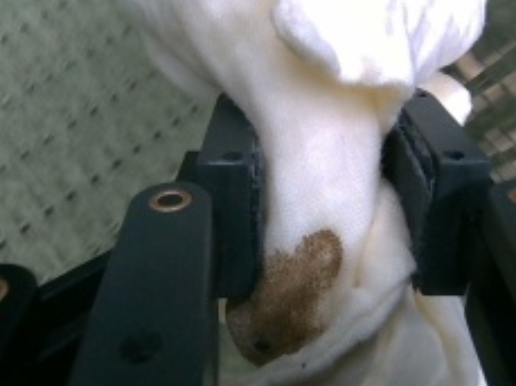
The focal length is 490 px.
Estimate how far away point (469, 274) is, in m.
0.079
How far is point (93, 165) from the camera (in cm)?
20.1
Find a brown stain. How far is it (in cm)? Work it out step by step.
Position in the image: (273, 323)
Opposite edges: (265, 272), (323, 325)
Size in the image = √((323 - 265)² + (325 - 272)²) = 79 px
Physical size ≈ 1.3 cm
Depth = focal length × physical size / size in the image = 490 × 1.3 / 79 = 8.1 cm
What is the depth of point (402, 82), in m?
0.084
